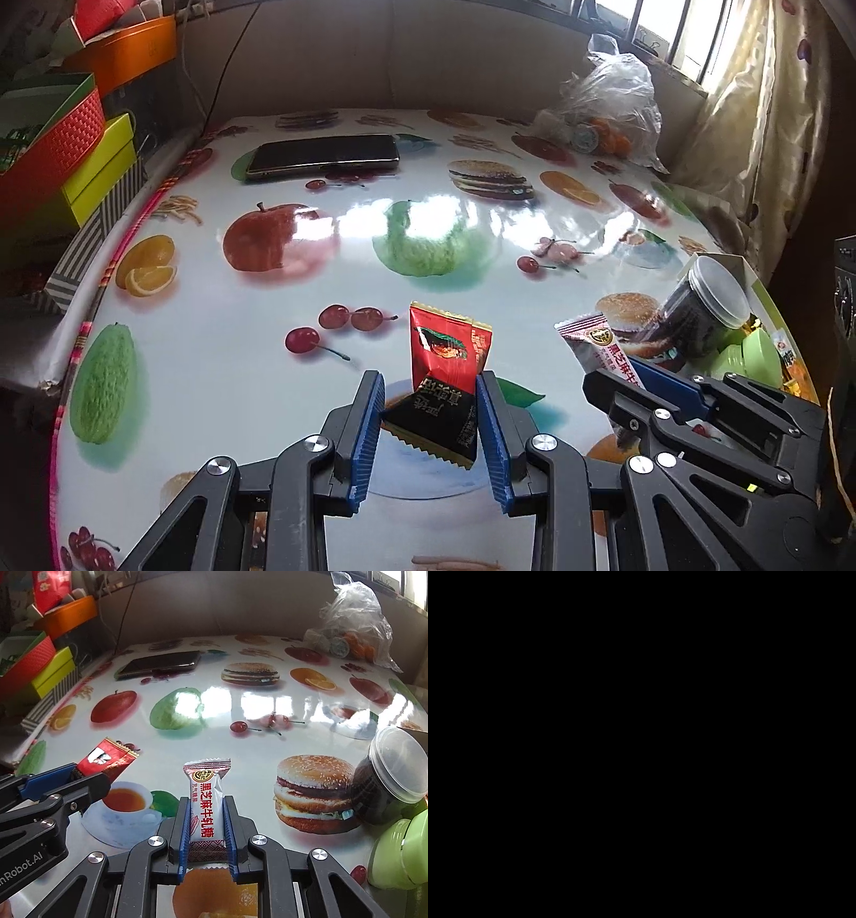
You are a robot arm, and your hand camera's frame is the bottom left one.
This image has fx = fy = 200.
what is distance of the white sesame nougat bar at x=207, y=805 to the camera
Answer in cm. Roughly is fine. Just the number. 11
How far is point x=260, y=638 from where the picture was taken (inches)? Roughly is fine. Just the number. 17
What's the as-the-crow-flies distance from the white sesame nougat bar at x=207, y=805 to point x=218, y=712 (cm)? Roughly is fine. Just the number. 15
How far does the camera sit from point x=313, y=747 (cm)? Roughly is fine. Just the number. 19
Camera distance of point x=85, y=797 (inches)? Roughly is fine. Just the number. 4
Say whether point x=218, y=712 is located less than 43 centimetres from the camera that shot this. yes
